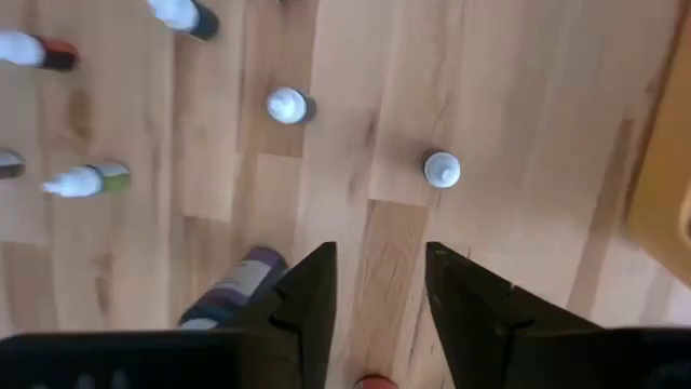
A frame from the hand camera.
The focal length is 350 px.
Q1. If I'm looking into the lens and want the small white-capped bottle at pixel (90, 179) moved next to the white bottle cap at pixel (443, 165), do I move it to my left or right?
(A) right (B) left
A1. B

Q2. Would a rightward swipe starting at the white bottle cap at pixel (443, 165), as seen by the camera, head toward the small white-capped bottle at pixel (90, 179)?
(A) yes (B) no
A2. B

